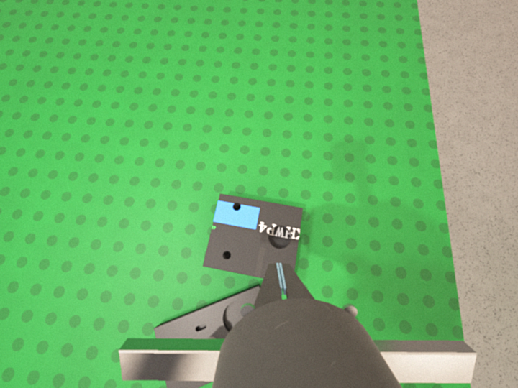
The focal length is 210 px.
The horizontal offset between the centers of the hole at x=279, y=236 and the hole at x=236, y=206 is 6.1 cm.
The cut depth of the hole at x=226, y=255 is 1.6 cm.
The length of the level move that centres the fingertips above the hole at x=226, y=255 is 5.1 cm.
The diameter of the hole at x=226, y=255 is 0.9 cm.
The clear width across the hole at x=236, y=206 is 1.0 cm.
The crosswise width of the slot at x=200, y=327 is 0.5 cm.
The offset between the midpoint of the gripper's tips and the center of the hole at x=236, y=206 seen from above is 7.3 cm.
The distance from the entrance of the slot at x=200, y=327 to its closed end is 0.7 cm.
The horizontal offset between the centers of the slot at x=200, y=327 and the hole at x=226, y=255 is 8.1 cm.
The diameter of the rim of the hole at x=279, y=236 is 2.7 cm.
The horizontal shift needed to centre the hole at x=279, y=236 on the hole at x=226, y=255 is 6.3 cm.
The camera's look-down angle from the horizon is 75 deg.
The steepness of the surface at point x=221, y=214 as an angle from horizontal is 0 deg.
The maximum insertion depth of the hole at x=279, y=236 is 1.3 cm.
